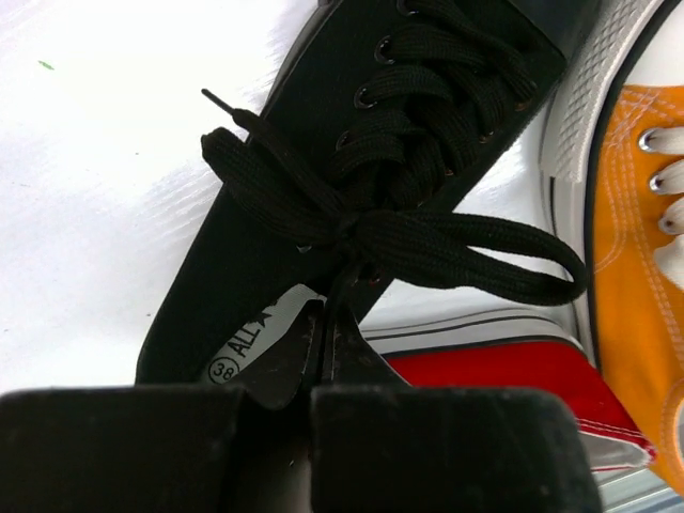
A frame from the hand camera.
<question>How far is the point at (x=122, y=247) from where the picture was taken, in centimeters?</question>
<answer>19.6 centimeters.</answer>
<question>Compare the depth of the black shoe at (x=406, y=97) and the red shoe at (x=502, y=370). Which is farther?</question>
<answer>The red shoe.</answer>
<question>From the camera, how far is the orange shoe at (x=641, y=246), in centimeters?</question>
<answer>17.0 centimeters.</answer>
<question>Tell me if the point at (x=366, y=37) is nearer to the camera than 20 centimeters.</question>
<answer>Yes.</answer>
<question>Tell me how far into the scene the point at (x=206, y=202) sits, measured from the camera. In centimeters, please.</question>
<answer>19.1 centimeters.</answer>
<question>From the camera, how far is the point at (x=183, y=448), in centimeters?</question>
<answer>3.1 centimeters.</answer>
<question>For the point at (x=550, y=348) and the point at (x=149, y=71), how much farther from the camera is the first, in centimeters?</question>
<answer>3.0 centimeters.</answer>
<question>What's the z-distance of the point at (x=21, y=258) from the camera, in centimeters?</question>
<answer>19.5 centimeters.</answer>
